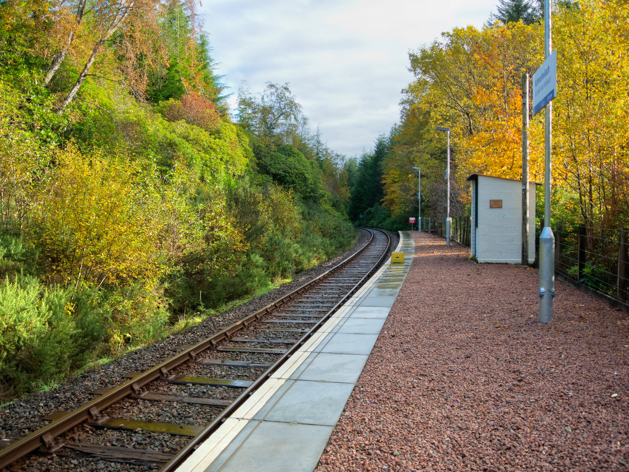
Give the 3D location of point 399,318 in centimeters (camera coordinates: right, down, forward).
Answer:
(175, 171, 909)

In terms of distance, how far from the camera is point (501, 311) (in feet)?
29.8

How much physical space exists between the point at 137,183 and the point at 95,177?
2.67m

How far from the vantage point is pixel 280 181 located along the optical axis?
126 feet

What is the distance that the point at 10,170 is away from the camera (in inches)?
349

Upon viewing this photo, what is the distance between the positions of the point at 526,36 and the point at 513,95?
10.4ft

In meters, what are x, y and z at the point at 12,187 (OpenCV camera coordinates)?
(-6.27, -1.01, 8.95)

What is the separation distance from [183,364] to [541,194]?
16.2m

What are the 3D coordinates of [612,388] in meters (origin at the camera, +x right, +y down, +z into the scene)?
(3.29, 1.69, 4.90)

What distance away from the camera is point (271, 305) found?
10.7m

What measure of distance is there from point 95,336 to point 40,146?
6299 mm

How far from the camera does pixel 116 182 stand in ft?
27.9

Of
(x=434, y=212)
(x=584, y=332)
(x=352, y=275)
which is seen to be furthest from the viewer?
(x=434, y=212)

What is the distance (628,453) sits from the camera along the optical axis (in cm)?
360

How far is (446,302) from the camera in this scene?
10309mm

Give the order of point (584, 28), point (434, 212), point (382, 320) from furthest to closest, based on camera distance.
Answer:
point (434, 212) → point (584, 28) → point (382, 320)

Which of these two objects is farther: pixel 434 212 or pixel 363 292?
pixel 434 212

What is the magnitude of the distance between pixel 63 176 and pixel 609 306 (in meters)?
11.1

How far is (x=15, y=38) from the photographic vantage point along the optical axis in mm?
13354

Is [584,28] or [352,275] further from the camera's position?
[352,275]

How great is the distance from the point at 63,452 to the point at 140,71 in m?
14.4

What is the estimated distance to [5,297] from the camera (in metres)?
6.08

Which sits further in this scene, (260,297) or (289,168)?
(289,168)
